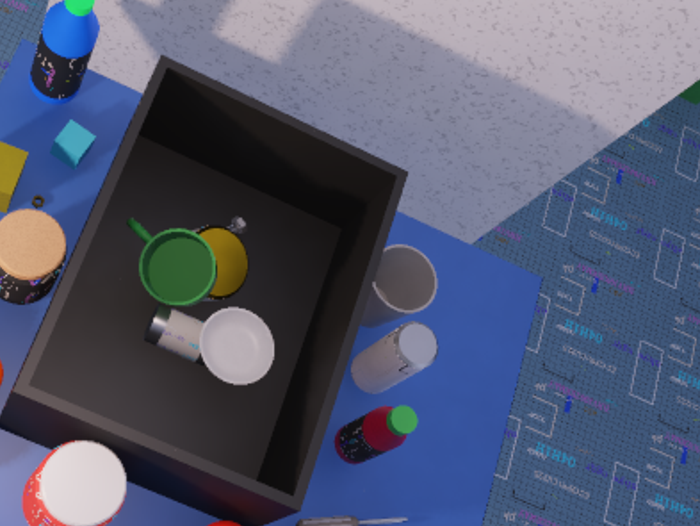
**Question:** Taking depth into account, what's the distance between the cube at (72, 145) and the surface at (626, 384)?
**Answer:** Just about 1.32 meters.

**Question:** Which object, the surface at (626, 384) or the cube at (72, 145), has more distance to the camera?
**Answer:** The surface at (626, 384) is further.

**Question:** Range to the can at (394, 357)?
**Answer:** It's roughly 1.28 meters from the lens.

**Question:** What depth does the camera see the surface at (437, 175) at?
**Answer:** 1.73 meters or so.

**Question:** Camera distance of the mug at (177, 266)?
**Answer:** Roughly 1.29 meters from the viewpoint.

**Question:** Looking at this photo, what's the depth of the surface at (171, 312)?
**Answer:** I'd estimate 1.28 meters.

**Question:** Which of the surface at (100, 523) and the surface at (328, 341) is at the front, depth-wise?
**Answer:** The surface at (100, 523) is nearer the lens.

